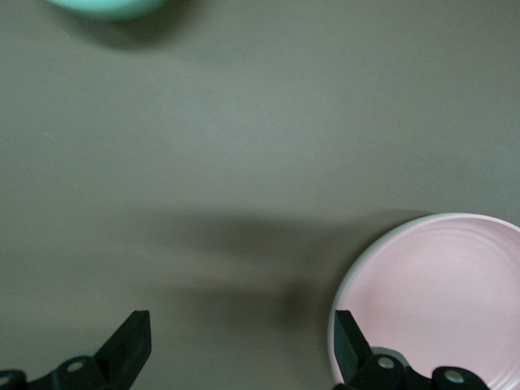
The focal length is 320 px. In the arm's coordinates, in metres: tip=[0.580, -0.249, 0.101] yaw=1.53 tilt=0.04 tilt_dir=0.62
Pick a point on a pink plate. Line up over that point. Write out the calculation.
Pink plate: pixel (439, 292)
Spot straight below the gripper: (247, 257)
Gap right in the image ≈ 0.166 m
Gap up in the image ≈ -0.035 m
Image right, in the arm's axes = (cos(yaw), sin(yaw)) = (cos(1.53), sin(1.53)) = (0.041, 0.999)
Image up, in the arm's axes = (-sin(yaw), cos(yaw)) = (-0.999, 0.041)
Move = gap right × image right + gap up × image up = 0.166 × (0.041, 0.999) + (-0.035) × (-0.999, 0.041) = (0.042, 0.164) m
Goal = tip + move = (0.580, -0.249) + (0.042, 0.164) = (0.622, -0.085) m
Length of the move = √(0.042² + 0.164²) = 0.169 m
Already lined up (within 0.02 m)? 0.169 ≥ 0.02, so no
